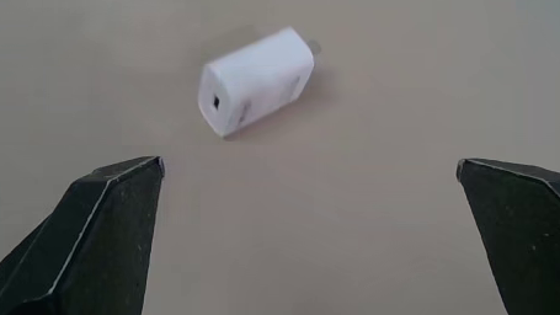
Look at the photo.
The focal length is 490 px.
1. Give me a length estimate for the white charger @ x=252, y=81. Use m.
roughly 0.060 metres
